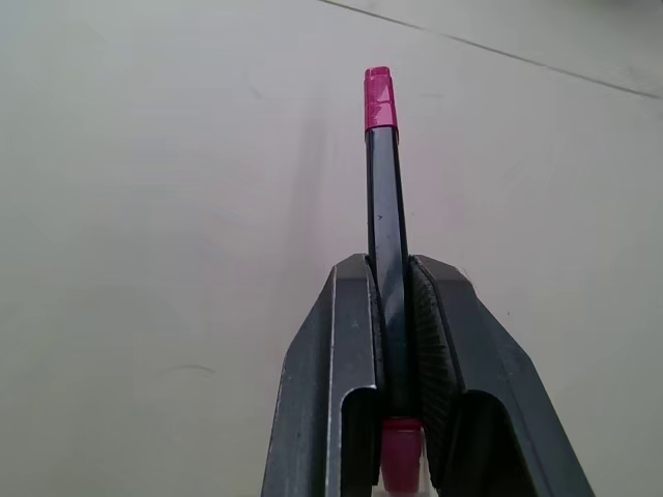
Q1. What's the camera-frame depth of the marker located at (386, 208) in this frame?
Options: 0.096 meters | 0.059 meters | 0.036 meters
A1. 0.096 meters

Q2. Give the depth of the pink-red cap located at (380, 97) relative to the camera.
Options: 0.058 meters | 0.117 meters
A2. 0.117 meters

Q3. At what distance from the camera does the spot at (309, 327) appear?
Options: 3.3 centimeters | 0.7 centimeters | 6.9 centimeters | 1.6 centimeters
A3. 6.9 centimeters

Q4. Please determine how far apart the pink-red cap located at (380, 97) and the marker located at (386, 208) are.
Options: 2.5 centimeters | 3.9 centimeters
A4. 3.9 centimeters

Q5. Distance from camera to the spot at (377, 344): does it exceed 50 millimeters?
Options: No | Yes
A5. Yes

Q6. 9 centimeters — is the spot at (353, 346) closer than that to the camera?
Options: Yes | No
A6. Yes

